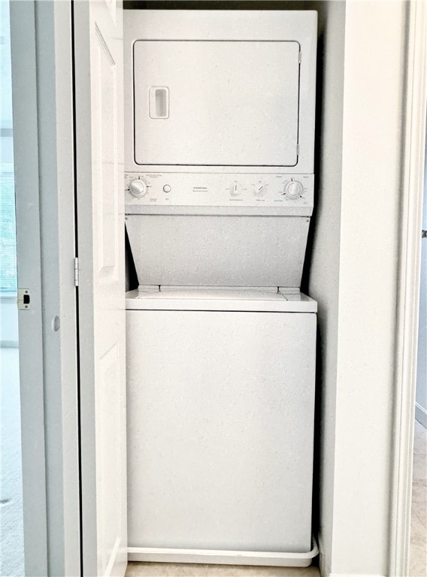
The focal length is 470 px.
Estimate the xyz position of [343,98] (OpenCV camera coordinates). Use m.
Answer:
(0.42, -0.62, 1.51)

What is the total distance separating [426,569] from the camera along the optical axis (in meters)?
1.70

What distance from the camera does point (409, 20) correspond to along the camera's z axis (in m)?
1.46

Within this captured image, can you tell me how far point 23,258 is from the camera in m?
1.00

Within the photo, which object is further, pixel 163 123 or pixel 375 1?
pixel 163 123

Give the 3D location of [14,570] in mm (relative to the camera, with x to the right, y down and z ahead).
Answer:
(-431, 612, 1008)

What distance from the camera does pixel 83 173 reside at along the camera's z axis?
111cm

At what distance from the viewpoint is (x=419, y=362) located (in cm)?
302

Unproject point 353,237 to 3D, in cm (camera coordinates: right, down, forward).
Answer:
(46, -17, 153)

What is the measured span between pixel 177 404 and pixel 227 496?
0.38 m

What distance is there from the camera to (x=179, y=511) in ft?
5.63

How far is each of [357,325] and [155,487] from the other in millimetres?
938

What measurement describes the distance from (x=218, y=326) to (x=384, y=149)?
814mm

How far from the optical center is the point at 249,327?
1673mm

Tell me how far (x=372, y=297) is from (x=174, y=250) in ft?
2.63

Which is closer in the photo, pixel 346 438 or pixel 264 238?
pixel 346 438

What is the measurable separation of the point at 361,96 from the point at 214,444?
1294 mm

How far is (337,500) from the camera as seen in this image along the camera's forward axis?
5.15ft

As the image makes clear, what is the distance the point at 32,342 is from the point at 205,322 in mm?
760

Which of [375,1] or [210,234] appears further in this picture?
[210,234]

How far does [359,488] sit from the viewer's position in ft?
5.13
